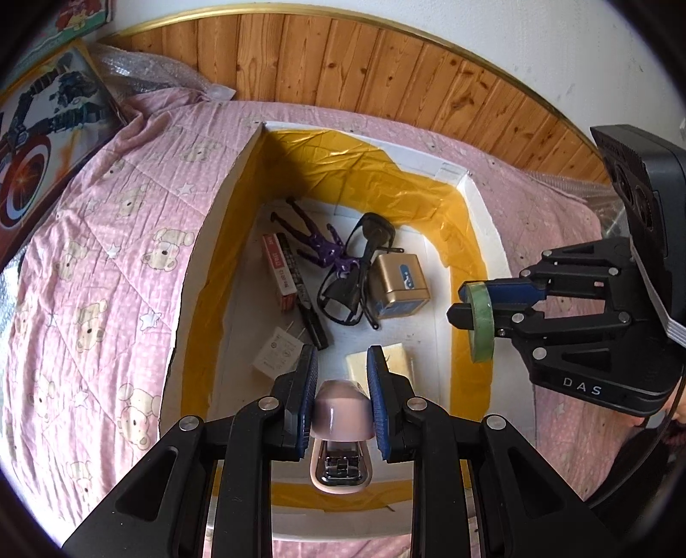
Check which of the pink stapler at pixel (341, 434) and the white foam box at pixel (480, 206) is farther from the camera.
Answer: the white foam box
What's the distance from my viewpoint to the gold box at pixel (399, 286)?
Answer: approx. 24.2 cm
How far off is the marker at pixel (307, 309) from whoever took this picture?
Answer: approx. 25.1 cm
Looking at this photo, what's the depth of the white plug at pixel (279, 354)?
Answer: approx. 21.6 cm
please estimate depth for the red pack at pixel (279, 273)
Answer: approx. 23.4 cm
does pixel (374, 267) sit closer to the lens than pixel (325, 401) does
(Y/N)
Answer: N
